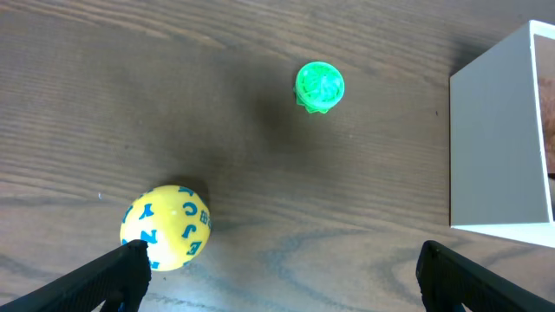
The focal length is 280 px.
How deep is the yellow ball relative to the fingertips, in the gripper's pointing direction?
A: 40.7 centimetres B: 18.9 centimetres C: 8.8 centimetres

C: 8.8 centimetres

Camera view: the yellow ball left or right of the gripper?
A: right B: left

B: left

